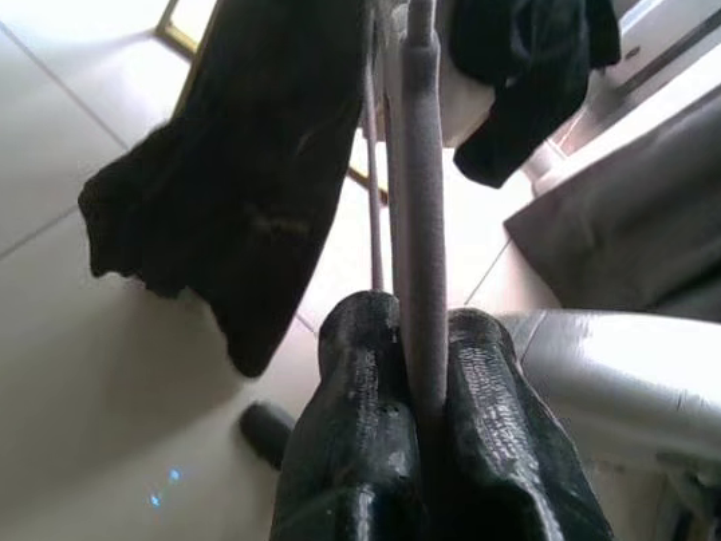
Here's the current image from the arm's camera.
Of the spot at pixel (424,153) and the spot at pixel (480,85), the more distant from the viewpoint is the spot at pixel (480,85).
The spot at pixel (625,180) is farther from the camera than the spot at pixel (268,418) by 7.6 inches.
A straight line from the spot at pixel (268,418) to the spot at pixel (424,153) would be 31.1 inches long.
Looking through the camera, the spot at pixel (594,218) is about 41.6 inches away.
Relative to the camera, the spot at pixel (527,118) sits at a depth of 25.1 inches.
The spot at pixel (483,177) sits 28.5 inches from the camera.
